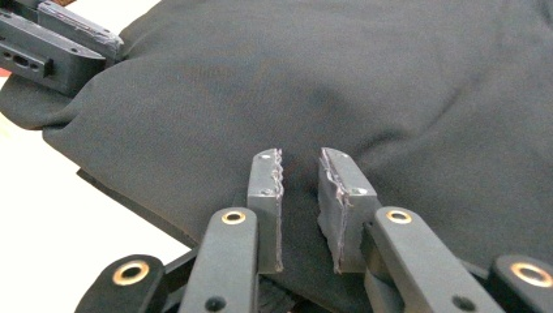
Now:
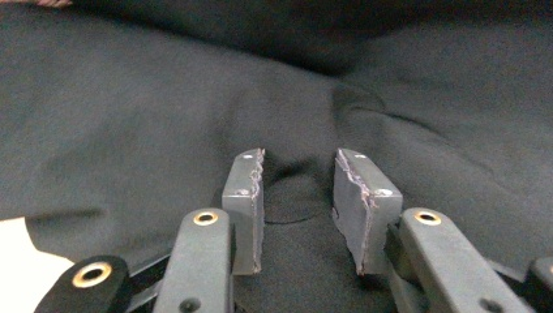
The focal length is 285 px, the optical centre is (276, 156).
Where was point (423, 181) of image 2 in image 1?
[380, 90]
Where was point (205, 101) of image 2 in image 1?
[214, 29]
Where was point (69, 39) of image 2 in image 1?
out of view
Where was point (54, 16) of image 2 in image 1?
out of view
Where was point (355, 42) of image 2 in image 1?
out of view
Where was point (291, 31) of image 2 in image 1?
out of view
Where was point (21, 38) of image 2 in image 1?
out of view
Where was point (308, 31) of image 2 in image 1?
out of view
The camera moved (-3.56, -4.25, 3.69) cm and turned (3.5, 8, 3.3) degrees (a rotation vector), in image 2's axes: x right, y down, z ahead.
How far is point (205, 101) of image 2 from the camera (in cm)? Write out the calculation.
Match in image 1: (214, 29)
Lens distortion: small
With the camera's turn undone = (214, 29) rotated by (-3.5, -8, -3.3) degrees = (166, 49)
Parallax in y = 49 - 101 = -52 px
Pixels from centre = 49 - 156 = -107 px
Depth = (focal length * move down - pixels from centre * move ahead) / parallax = (285 * (-4.25) - (-107) * 3.69) / (-52) = (-1211.25 - (-394.83)) / (-52) = -816.42 / (-52) = 15.7 cm
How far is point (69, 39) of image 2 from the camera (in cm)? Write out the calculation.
Match in image 1: out of view, so can't triangulate
Depth: about 16.7 cm
